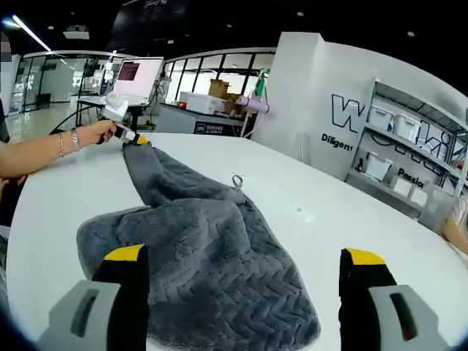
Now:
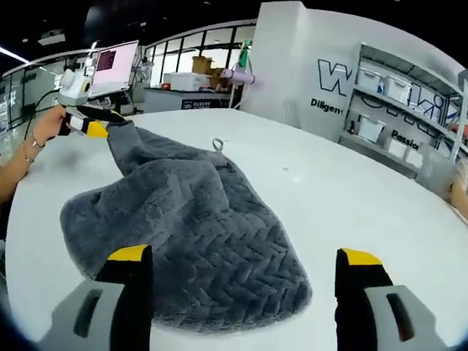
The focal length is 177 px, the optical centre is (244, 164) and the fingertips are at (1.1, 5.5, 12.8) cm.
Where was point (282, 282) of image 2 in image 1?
[296, 319]
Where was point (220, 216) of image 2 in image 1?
[244, 258]
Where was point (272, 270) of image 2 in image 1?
[287, 309]
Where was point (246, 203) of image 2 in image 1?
[264, 244]
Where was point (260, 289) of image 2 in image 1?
[277, 325]
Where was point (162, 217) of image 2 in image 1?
[191, 255]
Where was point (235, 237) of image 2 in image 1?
[256, 277]
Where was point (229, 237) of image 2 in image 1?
[250, 276]
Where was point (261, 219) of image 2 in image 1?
[279, 261]
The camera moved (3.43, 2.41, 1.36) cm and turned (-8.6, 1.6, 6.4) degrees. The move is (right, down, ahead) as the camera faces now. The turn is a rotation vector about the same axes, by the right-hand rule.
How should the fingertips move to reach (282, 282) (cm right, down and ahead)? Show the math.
In image 1: (296, 319)
Lens distortion: too large to triangulate
Estimated depth ≈ 14.9 cm
Right of the camera ≈ 4.0 cm
Down from the camera ≈ 12.1 cm
From the fingertips = (right, down, depth) - fingertips = (4.0, 12.1, 14.9) - (1.1, 5.5, 12.8) = (2.9, 6.6, 2.1) cm
Between the fingers? no
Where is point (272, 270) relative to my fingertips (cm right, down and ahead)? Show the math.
In image 1: (287, 309)
Lens distortion: too large to triangulate
Estimated depth ≈ 16.2 cm
Right of the camera ≈ 3.0 cm
Down from the camera ≈ 11.3 cm
From the fingertips = (right, down, depth) - fingertips = (3.0, 11.3, 16.2) - (1.1, 5.5, 12.8) = (1.9, 5.8, 3.4) cm
Between the fingers? no
